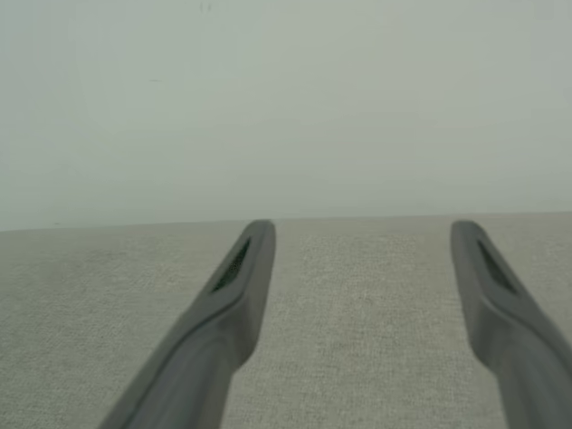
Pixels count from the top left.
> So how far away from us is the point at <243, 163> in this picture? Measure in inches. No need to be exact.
27 in
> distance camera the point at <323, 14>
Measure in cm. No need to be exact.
57 cm
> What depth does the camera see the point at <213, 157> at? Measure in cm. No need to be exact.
71 cm
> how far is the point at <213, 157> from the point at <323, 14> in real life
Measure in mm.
271 mm
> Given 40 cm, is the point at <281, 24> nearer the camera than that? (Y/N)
N
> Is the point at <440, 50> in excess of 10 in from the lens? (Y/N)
Y
